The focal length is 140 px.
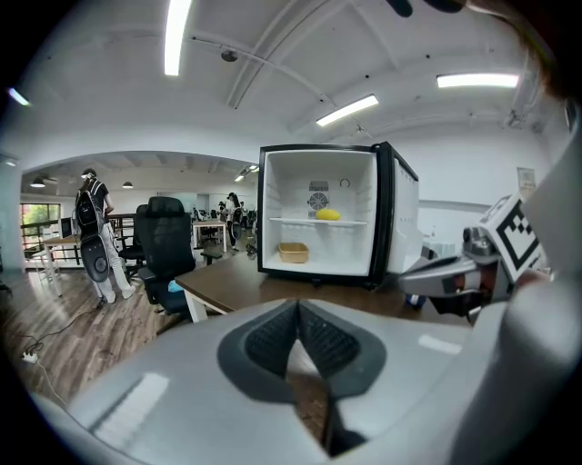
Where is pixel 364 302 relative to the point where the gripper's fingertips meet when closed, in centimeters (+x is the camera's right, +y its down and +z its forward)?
(20.2, 15.5, 24.0)

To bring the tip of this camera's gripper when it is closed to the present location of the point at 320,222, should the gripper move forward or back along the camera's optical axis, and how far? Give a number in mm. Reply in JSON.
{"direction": "forward", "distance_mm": 365}

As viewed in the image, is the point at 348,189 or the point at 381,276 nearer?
the point at 381,276

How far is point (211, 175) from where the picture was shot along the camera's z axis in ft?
14.393

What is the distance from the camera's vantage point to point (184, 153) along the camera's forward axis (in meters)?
1.925

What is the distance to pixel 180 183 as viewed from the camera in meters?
3.743

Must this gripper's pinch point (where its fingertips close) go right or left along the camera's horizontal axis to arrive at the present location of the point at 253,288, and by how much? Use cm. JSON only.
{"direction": "left", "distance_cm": 13.9}

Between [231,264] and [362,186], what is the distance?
0.679m

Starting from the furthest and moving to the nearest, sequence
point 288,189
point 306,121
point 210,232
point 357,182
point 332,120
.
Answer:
point 210,232
point 306,121
point 332,120
point 288,189
point 357,182

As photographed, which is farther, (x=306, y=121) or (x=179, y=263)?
(x=306, y=121)

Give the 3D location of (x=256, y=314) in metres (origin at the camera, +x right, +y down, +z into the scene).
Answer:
(-0.021, 0.050, 0.074)

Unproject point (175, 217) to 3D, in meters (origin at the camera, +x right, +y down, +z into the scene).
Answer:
(-1.045, -0.130, 1.011)

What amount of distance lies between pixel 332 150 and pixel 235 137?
117.89 inches

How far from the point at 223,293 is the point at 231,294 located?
2.8 centimetres

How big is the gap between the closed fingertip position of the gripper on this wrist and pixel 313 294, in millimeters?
331

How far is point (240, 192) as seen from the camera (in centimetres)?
490.8

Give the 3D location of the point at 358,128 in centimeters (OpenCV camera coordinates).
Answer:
(150.9, -237.4, 252.5)

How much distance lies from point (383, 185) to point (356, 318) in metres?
0.430

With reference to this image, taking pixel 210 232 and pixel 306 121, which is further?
pixel 210 232

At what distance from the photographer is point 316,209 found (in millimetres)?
639

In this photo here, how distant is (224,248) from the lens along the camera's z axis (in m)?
3.272

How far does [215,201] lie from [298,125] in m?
3.758

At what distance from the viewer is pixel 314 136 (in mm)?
3351

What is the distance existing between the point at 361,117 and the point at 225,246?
440.6 cm

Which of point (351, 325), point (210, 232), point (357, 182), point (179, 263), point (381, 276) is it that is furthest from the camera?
point (210, 232)

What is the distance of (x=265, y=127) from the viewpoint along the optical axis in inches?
110.15

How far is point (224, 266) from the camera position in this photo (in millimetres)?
592
